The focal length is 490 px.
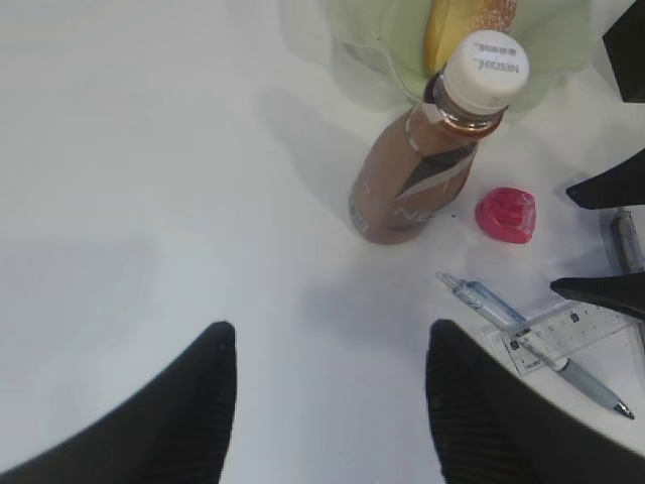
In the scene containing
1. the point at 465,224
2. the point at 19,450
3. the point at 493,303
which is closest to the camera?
the point at 19,450

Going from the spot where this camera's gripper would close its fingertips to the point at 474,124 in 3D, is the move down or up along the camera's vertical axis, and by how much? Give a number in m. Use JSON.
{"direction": "up", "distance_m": 0.077}

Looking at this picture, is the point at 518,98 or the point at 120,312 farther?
the point at 518,98

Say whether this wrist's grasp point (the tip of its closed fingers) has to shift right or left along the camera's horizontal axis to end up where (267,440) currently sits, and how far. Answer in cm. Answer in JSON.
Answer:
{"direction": "left", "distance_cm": 3.5}

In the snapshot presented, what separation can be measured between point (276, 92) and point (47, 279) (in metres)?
0.203

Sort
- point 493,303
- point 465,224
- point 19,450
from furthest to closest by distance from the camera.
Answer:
point 465,224
point 493,303
point 19,450

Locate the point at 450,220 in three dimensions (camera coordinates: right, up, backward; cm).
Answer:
(9.4, 0.4, -36.3)

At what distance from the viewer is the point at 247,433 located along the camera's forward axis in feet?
0.956

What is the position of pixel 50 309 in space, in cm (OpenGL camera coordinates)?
(-16.3, -5.0, -29.9)

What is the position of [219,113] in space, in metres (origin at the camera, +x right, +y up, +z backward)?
(-0.076, 0.083, -0.364)

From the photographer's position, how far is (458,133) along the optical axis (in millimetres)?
226

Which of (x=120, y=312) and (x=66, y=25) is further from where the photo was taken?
(x=66, y=25)

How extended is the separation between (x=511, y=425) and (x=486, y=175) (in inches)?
12.91

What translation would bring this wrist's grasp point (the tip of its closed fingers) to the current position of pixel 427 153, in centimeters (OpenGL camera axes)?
(5.0, 6.8, -12.6)

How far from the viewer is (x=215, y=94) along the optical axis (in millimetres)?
370

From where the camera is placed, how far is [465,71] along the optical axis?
201mm

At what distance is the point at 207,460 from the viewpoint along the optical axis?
9.5 centimetres

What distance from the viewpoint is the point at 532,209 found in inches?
13.93

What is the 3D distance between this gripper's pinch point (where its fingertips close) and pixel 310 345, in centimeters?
19.9

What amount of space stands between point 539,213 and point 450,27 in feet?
0.498

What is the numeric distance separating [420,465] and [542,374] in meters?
0.103

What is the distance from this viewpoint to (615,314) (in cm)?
34.4

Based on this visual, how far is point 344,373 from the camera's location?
1.022 feet

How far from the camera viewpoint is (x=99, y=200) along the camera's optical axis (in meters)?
0.327

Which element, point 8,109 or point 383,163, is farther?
point 8,109

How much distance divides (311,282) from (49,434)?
0.171 meters

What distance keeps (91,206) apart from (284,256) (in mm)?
130
